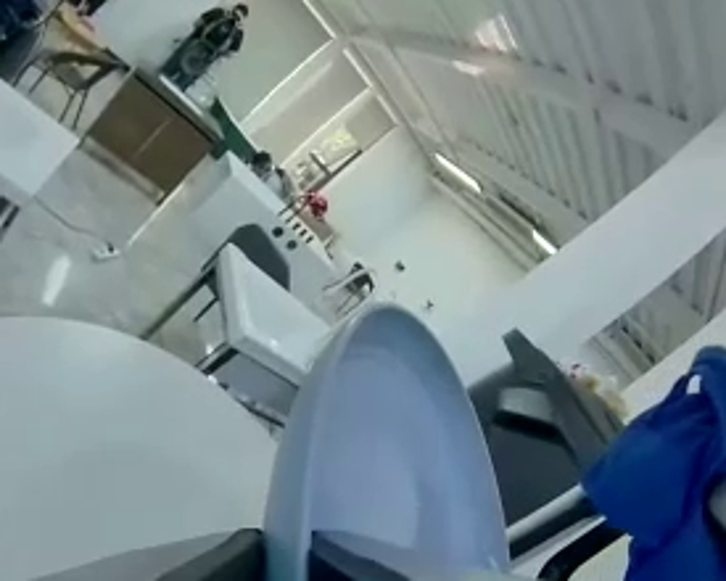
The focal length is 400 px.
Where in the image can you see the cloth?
[711,476]

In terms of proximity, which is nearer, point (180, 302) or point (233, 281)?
point (233, 281)

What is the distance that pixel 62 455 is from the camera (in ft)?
0.679

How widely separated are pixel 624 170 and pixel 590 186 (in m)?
0.618

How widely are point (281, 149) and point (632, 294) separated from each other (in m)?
4.370

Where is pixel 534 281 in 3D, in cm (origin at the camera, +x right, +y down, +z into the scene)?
(59.9, -3.8, 140.1)

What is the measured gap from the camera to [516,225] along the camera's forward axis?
14.644 ft

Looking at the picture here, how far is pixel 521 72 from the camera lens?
286.7 centimetres

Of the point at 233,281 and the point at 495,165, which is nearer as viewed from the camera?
the point at 233,281

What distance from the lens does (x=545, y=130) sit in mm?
3406

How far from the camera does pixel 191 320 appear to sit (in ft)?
7.065

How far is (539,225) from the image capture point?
14.129 ft

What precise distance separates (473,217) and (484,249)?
45.8cm

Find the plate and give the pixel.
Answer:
(384, 426)

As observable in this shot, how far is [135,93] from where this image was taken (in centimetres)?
222.9

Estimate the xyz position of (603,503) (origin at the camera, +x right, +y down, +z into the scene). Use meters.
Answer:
(0.138, 0.112, 0.196)

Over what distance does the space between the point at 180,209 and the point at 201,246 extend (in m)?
0.454

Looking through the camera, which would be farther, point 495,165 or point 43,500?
point 495,165

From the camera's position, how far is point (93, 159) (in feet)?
7.713
